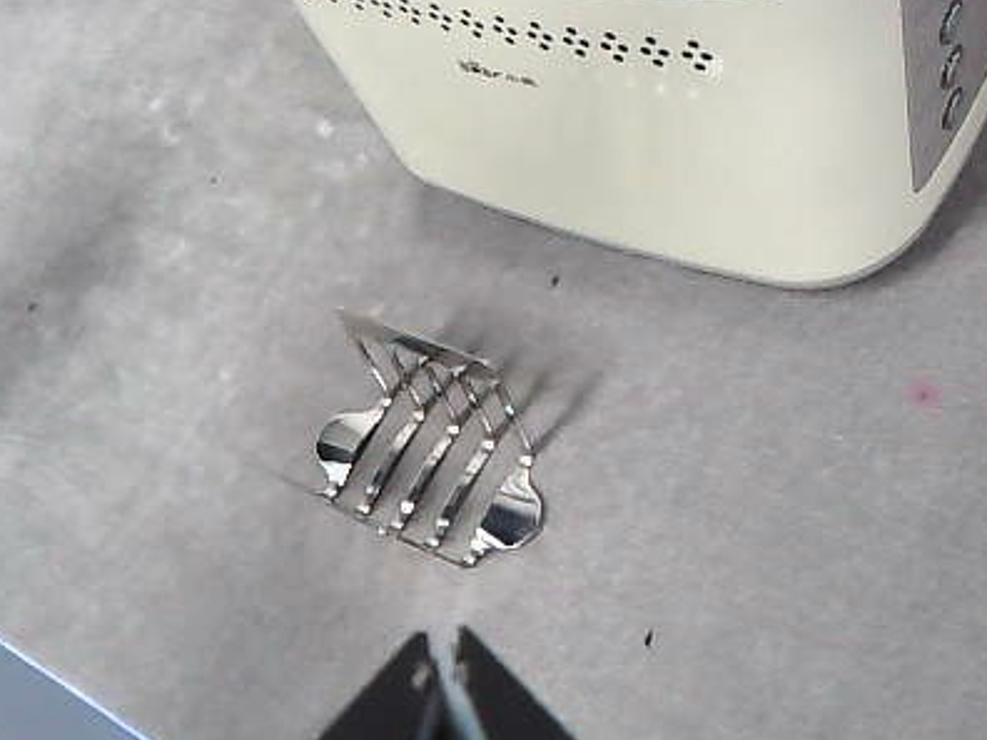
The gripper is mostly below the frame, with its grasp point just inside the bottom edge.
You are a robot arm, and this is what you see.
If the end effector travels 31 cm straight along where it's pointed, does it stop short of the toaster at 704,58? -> No
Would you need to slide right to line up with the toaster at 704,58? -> Yes
